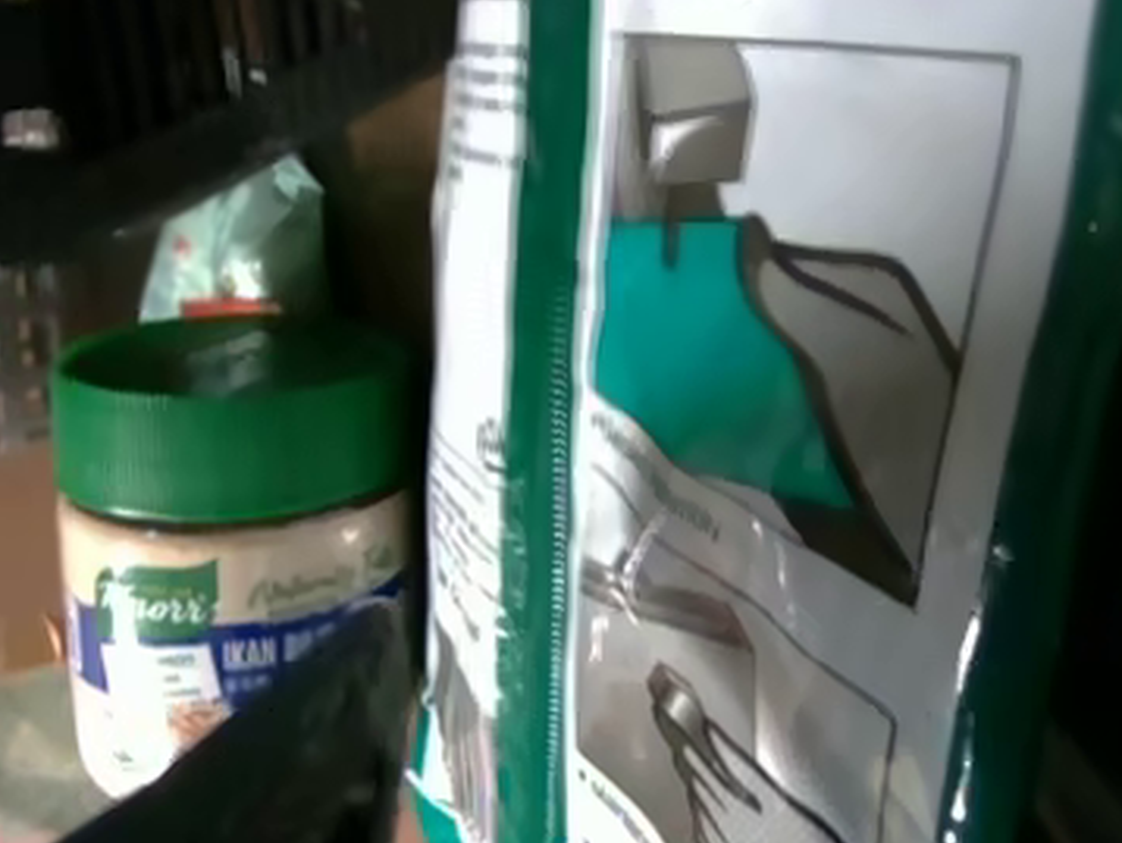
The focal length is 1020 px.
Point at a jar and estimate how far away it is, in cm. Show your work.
Position in the image: (230, 421)
Edges: (64, 562), (405, 544)
Size in pixels = sqrt((405 - 64)**2 + (562 - 544)**2) = 341 px
True size ~ 6.0 cm
Depth = focal length * true size / size in pixels = 1020 * 6.0 / 341 = 17.9 cm
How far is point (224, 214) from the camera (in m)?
0.241
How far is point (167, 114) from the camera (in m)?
0.152
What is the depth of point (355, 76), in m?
0.158
